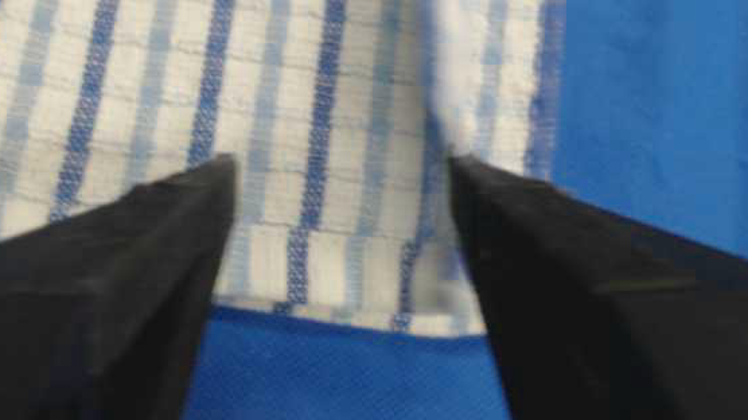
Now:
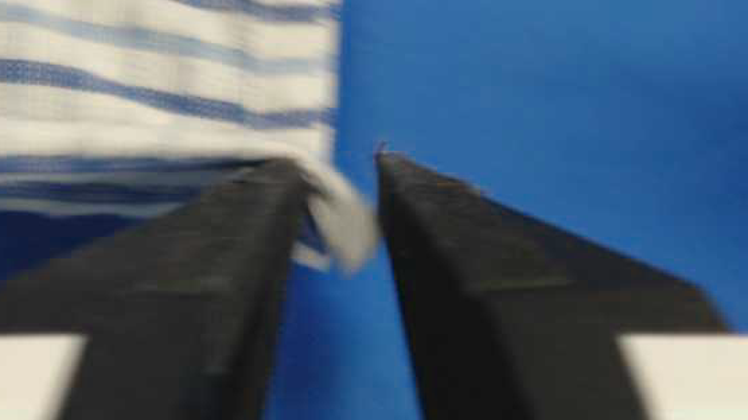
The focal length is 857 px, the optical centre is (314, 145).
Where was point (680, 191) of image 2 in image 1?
out of view
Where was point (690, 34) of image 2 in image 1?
out of view
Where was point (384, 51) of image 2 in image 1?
out of view
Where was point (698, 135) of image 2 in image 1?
out of view
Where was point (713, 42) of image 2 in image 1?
out of view
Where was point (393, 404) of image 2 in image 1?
out of view
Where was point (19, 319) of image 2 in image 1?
on the gripper
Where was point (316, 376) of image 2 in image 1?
out of view
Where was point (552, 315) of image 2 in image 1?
on the gripper
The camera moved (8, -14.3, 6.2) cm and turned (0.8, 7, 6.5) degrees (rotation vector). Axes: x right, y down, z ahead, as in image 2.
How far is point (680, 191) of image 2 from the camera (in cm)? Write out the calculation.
Match in image 1: out of view, so can't triangulate
Depth by eye ~ 21.3 cm
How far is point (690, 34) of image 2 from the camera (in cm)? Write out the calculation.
Match in image 1: out of view, so can't triangulate
Depth by eye ~ 22.6 cm
